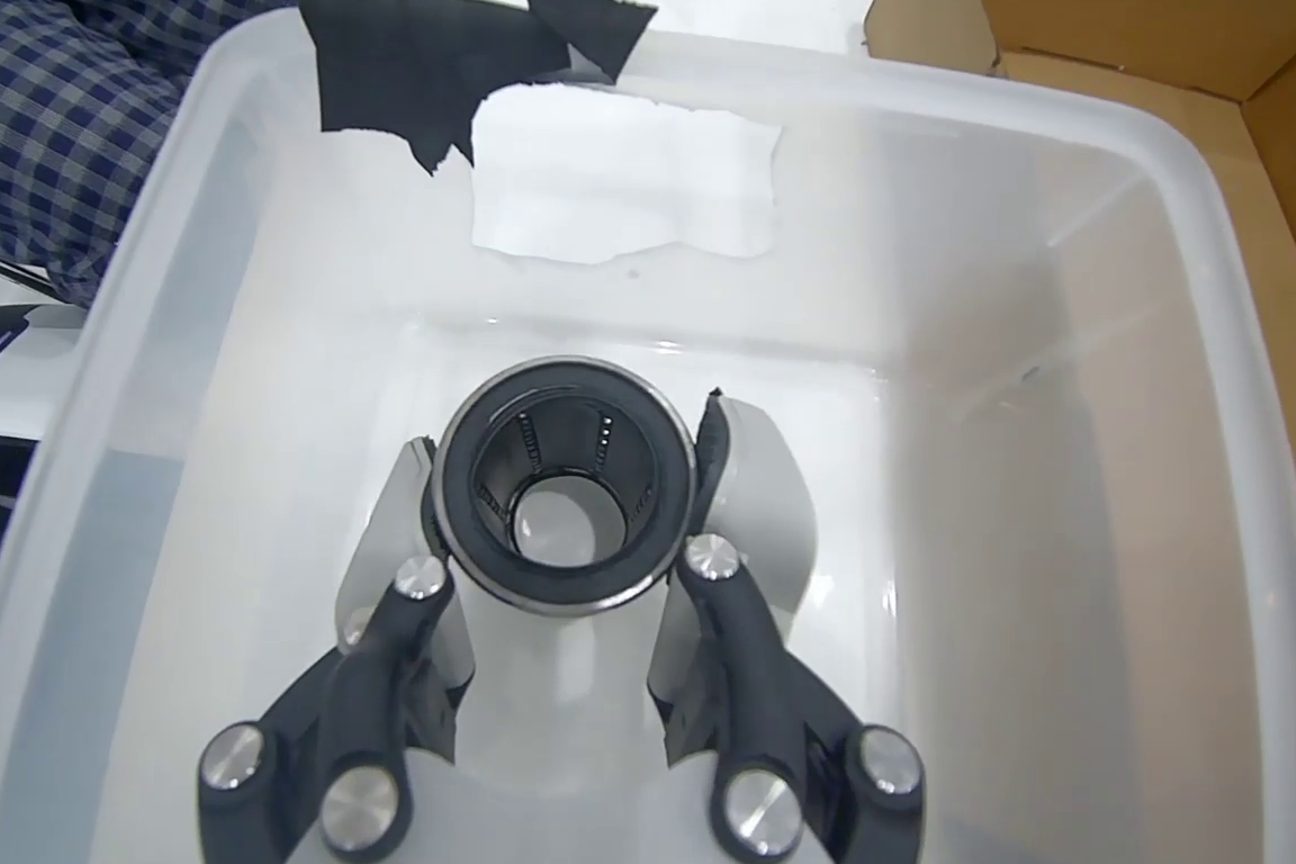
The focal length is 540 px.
**Question:** length the white label @ (624,190) please
Answer in centimeters. A rough figure will do.
**Answer:** Estimated 7 cm.

